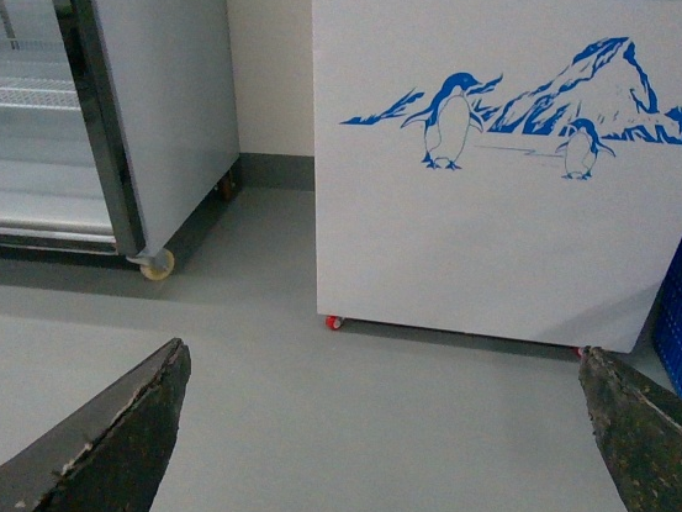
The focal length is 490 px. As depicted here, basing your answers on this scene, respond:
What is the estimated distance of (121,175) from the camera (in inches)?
30.74

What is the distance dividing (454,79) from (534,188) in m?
0.175

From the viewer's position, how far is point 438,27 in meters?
0.560

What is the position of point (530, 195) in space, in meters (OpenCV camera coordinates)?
(0.248, -0.079, 0.642)

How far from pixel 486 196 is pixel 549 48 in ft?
0.626

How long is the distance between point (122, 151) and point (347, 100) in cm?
38.5

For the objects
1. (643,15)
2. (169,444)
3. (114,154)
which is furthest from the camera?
(114,154)

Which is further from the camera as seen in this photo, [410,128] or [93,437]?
[410,128]

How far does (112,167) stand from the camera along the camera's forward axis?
76.6 cm

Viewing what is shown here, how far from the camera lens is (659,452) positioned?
7.8 cm

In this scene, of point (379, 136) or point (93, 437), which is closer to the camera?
point (93, 437)

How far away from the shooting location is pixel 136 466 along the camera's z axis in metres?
0.079

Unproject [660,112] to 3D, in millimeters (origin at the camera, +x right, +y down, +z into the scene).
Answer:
(371, -166, 568)

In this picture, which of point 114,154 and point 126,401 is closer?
point 126,401

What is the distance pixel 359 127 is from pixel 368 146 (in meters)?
0.026

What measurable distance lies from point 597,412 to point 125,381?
0.087m

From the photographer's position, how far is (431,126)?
0.623 meters

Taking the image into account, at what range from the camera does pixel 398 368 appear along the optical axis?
836 millimetres

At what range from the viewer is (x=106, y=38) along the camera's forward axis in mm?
695

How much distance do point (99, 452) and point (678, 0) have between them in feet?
2.138

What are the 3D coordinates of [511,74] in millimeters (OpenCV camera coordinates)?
(197, -210, 569)

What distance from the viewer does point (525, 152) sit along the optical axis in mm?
612

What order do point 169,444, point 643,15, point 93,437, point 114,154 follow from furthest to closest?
point 114,154
point 643,15
point 169,444
point 93,437
